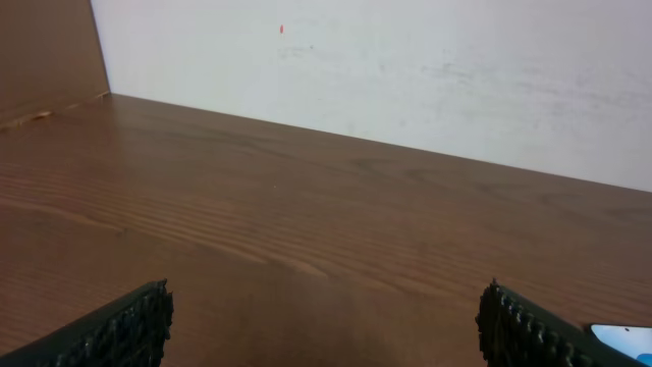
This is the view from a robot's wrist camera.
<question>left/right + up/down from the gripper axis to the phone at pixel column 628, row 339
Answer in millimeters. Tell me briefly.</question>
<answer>Move 263 mm right and 178 mm down.</answer>
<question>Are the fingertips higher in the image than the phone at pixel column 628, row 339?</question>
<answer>Yes.</answer>
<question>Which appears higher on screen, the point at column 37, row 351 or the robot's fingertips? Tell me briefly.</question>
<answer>In the photo, the robot's fingertips appear higher than the point at column 37, row 351.</answer>
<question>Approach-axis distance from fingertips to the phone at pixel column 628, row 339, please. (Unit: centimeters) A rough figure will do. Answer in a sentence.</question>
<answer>The approach-axis offset between the TCP and the phone at pixel column 628, row 339 is 13 cm.</answer>
